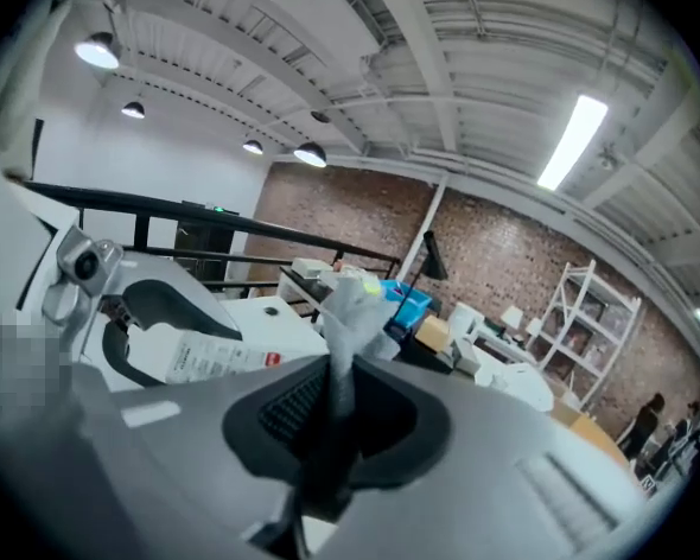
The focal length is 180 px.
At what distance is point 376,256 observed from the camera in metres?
2.122

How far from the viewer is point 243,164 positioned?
419.3 cm

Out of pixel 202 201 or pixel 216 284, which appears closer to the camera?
pixel 216 284

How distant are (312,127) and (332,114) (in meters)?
1.269

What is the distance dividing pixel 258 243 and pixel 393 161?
14.597 feet

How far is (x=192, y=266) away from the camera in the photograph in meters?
4.288

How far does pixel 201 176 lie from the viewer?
3492mm

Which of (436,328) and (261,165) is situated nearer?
(436,328)

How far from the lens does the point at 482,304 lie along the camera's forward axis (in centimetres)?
217.7

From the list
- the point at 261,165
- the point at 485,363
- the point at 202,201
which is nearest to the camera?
the point at 485,363

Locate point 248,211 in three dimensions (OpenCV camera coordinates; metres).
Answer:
(-3.358, -2.233, 5.121)

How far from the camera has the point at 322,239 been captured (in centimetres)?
130.2

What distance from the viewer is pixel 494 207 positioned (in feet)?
6.661

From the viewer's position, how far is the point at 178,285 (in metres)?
0.098

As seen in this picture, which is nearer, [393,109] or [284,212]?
[393,109]

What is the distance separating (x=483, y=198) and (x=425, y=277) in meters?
1.471

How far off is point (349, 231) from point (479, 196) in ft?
7.558

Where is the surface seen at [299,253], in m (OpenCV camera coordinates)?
(-1.187, -0.626, 4.048)

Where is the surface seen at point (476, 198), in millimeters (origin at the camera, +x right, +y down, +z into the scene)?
(1878, -1168, 2163)

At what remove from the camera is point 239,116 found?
10.036 ft

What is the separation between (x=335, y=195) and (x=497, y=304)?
11.539 feet

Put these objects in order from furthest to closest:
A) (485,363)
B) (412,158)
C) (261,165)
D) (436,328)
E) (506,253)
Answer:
(261,165)
(412,158)
(506,253)
(485,363)
(436,328)

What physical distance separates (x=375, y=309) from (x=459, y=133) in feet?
9.423
